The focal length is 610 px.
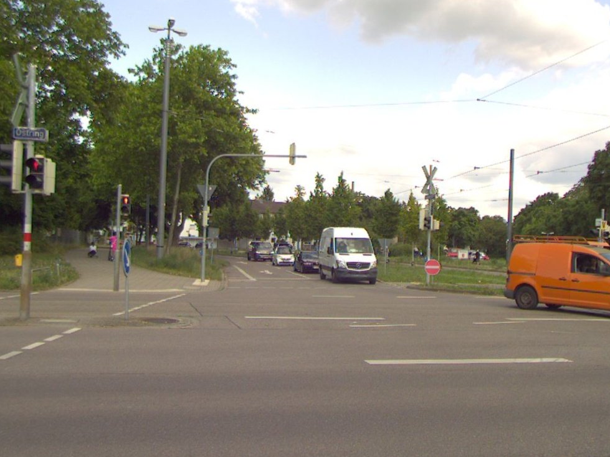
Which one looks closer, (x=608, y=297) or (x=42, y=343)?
(x=42, y=343)

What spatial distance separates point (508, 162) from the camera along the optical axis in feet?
202

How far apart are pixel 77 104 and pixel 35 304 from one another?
1308 centimetres

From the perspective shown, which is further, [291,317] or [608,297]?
[608,297]

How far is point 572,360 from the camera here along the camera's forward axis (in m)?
8.18

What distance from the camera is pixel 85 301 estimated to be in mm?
13709

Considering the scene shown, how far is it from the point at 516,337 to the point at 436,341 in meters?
1.61

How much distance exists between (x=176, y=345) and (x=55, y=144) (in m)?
37.2

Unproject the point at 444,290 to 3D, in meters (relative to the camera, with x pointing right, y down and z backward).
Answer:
(4.87, 2.08, -21.60)

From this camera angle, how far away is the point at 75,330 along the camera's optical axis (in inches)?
362

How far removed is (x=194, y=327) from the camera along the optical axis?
33.1ft

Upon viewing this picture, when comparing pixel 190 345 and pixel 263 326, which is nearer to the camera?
pixel 190 345

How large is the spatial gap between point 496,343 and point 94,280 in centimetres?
1494

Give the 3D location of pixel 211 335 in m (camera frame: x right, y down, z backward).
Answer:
(-1.42, 1.57, -9.24)

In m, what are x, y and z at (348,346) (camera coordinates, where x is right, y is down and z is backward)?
(0.62, 1.63, -8.82)

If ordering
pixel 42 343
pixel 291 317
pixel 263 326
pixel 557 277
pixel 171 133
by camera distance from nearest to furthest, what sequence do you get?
pixel 42 343 → pixel 263 326 → pixel 291 317 → pixel 557 277 → pixel 171 133

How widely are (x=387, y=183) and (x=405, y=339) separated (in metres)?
54.0

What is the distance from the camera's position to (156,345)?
8238mm

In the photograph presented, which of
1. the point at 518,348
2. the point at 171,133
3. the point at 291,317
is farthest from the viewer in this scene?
the point at 171,133

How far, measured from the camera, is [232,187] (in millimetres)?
64802

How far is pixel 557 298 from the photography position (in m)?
16.2

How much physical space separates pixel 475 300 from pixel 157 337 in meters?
11.1

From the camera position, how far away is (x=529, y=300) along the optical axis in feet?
60.0
